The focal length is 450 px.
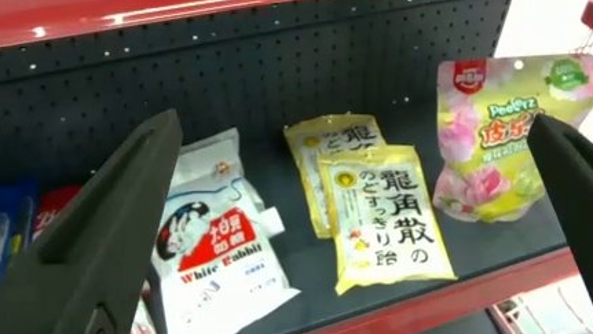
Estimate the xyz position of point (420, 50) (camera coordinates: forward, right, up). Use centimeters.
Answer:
(62.6, 17.6, 16.6)

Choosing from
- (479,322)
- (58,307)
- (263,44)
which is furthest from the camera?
(479,322)

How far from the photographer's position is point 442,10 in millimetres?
592

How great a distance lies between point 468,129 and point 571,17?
0.362m

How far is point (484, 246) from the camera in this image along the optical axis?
1.715ft

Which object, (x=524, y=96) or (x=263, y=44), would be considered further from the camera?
(x=263, y=44)

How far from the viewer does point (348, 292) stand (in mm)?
491

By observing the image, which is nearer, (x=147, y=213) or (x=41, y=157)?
(x=147, y=213)

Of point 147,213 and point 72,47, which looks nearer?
point 147,213

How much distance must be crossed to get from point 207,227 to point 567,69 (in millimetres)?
414

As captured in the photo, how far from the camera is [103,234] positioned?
0.089 metres

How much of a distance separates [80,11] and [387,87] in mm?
546

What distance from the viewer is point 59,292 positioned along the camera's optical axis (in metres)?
0.076

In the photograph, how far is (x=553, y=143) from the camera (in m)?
0.115

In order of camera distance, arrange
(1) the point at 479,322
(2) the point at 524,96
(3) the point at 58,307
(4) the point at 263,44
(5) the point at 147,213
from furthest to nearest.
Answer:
(1) the point at 479,322 > (4) the point at 263,44 > (2) the point at 524,96 > (5) the point at 147,213 > (3) the point at 58,307

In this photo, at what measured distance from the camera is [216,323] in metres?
0.463

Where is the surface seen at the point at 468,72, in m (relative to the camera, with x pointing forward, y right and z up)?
(0.449, 0.176, 0.097)

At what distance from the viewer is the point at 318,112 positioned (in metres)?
0.650

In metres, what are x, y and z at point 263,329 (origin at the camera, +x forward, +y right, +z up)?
(0.469, -0.032, -0.164)

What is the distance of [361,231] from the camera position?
0.509 m

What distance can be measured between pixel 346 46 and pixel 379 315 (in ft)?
1.100

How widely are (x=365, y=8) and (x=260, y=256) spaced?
32.8 centimetres

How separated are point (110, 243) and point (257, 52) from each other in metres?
0.500
